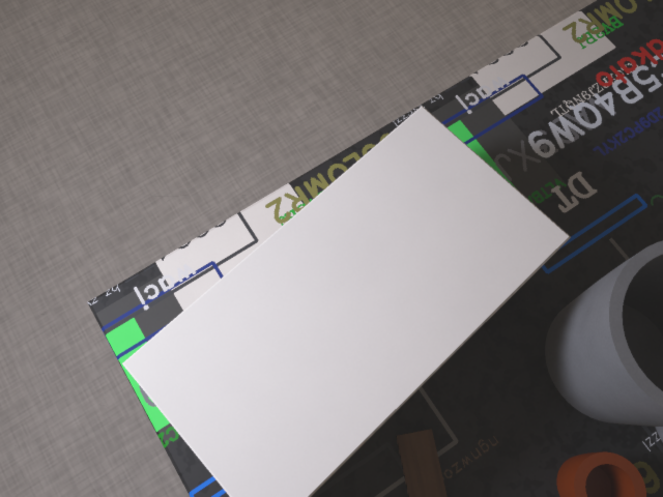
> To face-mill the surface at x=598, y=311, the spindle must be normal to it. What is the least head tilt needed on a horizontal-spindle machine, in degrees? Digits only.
1
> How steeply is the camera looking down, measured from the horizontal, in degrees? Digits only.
72
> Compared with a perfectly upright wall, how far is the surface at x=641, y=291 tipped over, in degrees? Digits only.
3
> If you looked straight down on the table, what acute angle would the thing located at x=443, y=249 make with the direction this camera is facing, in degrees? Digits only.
50
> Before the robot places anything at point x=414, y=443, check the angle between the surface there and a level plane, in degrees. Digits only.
0
